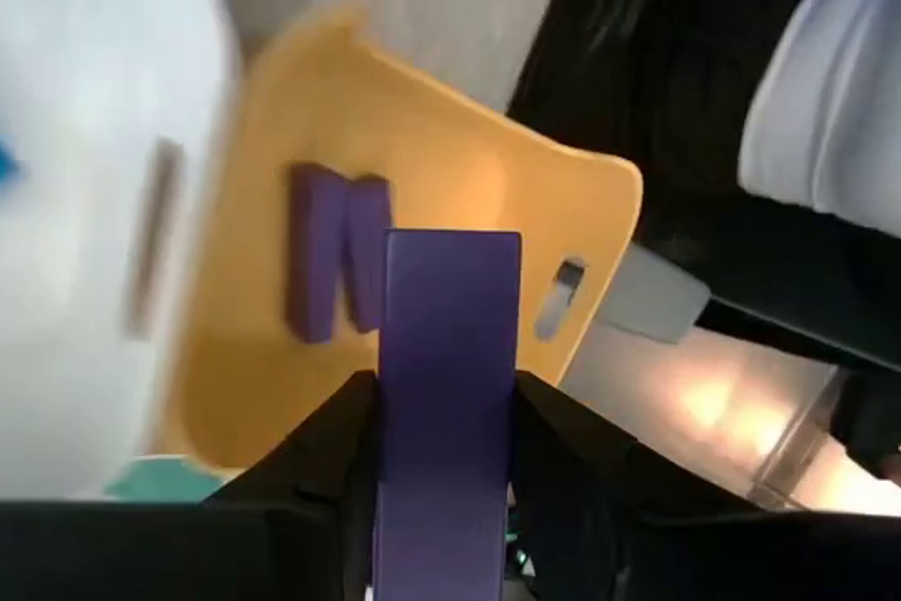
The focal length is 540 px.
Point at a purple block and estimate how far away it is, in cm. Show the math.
Pixel: (449, 328)
Edges: (383, 413), (510, 419)
Size in the image = √((510 − 383)² + (419 − 413)²) = 127 px
Physical size ≈ 2.2 cm
Distance from the camera = focal length × physical size ÷ size in the image = 540 × 2.2 ÷ 127 = 9.4 cm
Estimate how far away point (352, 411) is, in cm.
8.4
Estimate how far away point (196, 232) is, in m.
0.129
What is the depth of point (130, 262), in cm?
14.9
